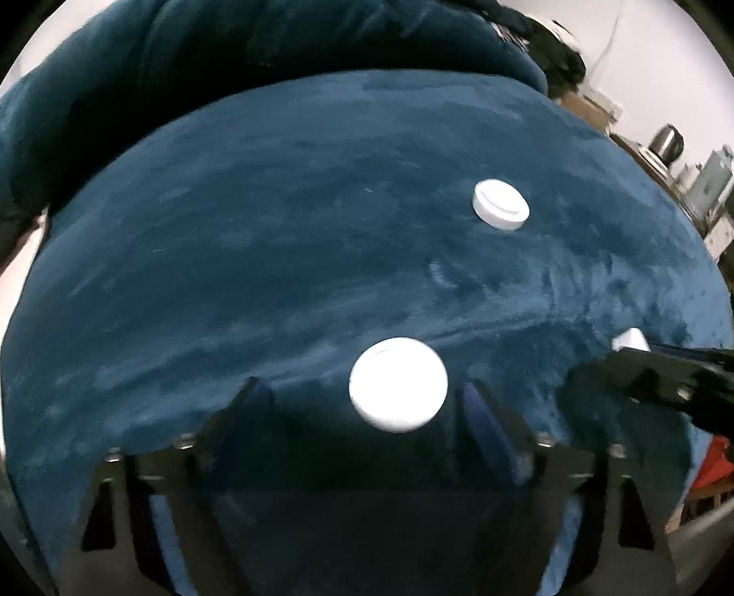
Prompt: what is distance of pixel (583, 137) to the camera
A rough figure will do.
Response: 31 cm

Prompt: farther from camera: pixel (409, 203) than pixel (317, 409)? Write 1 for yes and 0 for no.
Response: 1

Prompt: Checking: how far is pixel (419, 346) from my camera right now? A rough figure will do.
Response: 12 cm

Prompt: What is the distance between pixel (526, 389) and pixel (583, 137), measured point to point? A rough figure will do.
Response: 45 cm

